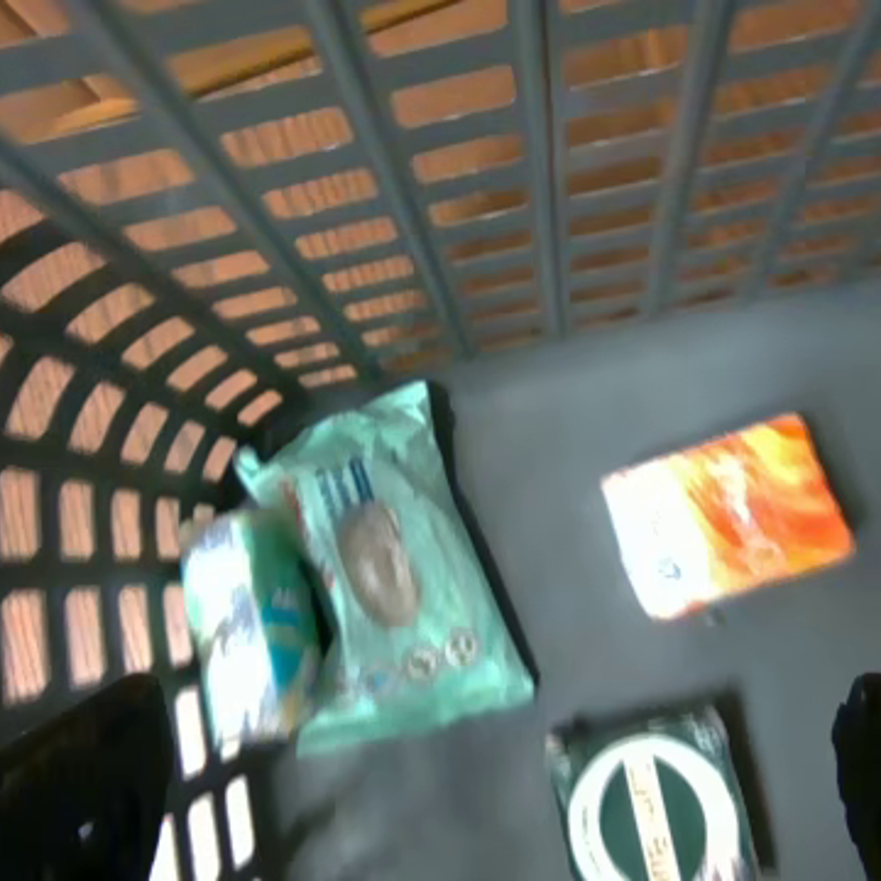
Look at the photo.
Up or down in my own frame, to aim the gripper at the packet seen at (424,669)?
down

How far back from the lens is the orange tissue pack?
approximately 11.2 in

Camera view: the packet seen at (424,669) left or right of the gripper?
left

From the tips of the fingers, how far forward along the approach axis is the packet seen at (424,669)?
approximately 5.6 in

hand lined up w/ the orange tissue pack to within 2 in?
nope

